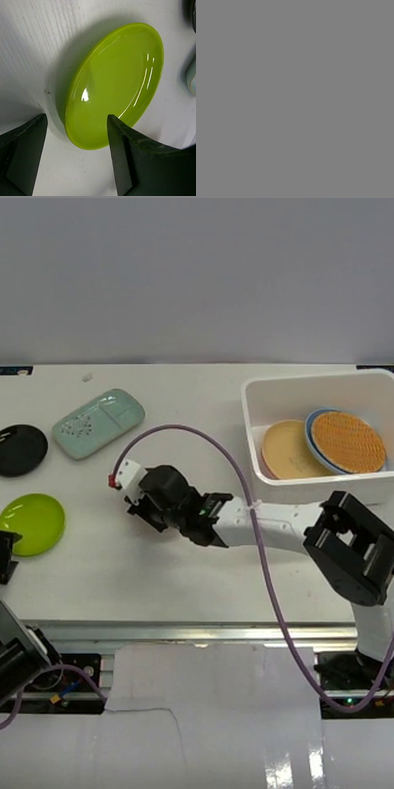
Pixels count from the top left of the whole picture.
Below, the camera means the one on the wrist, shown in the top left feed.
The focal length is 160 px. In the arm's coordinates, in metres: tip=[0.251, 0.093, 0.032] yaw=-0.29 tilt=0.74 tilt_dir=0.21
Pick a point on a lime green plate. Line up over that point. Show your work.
Lime green plate: at (117, 81)
Spot straight below the gripper: (69, 112)
Gap right in the picture ≈ 0.068 m
Gap up in the picture ≈ 0.012 m
Picture right, in the arm's axes = (cos(yaw), sin(yaw)) = (cos(-0.29), sin(-0.29)) = (0.958, -0.286)
Picture up, in the arm's axes = (-sin(yaw), cos(yaw)) = (0.286, 0.958)
Move = gap right × picture right + gap up × picture up = 0.068 × (0.958, -0.286) + 0.012 × (0.286, 0.958) = (0.069, -0.008) m
Goal = tip + move = (0.251, 0.093) + (0.069, -0.008) = (0.320, 0.085) m
Distance to move = √(0.069² + (-0.008)²) = 0.069 m
Lined up to begin with (within 0.02 m)? 0.069 ≥ 0.02, so no
